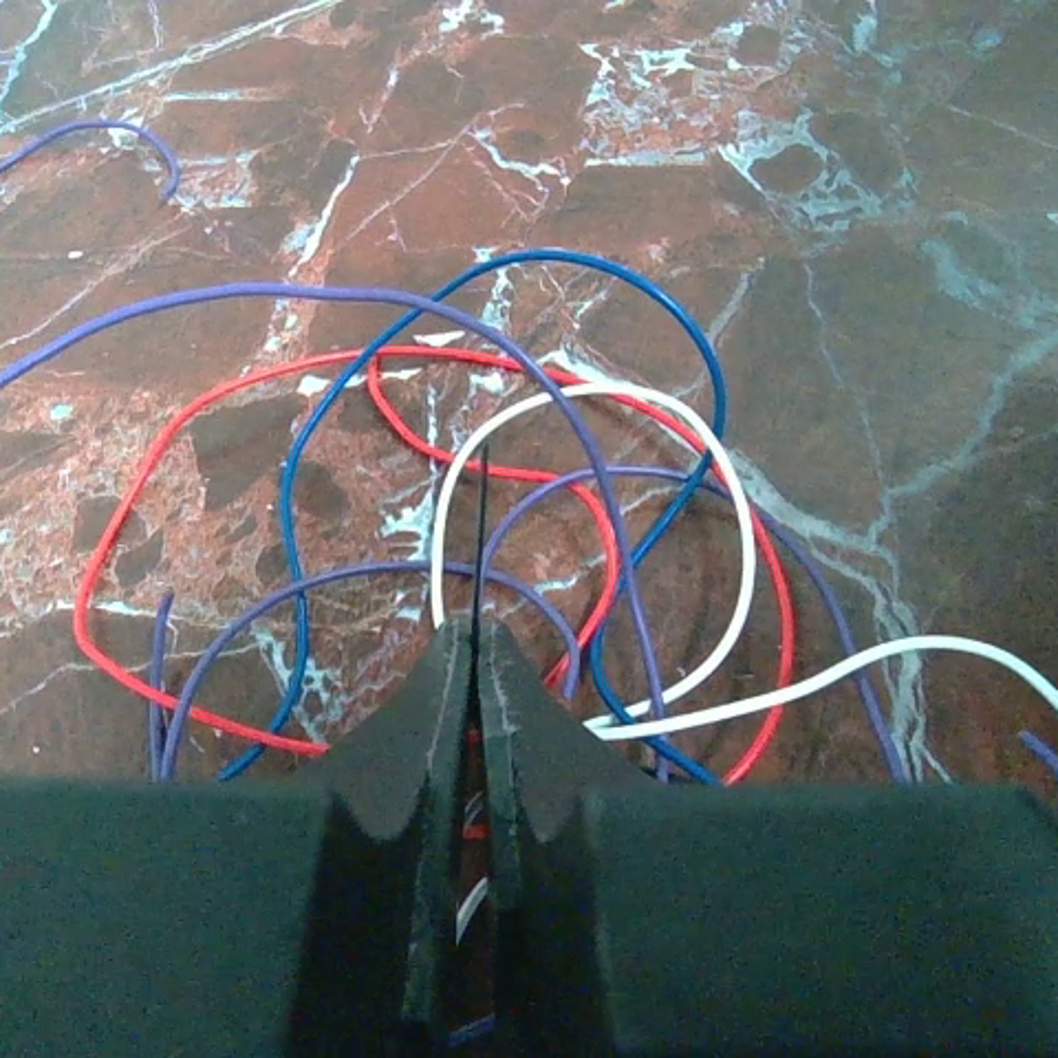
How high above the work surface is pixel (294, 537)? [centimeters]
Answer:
0.0
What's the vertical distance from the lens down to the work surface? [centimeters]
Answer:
14.6
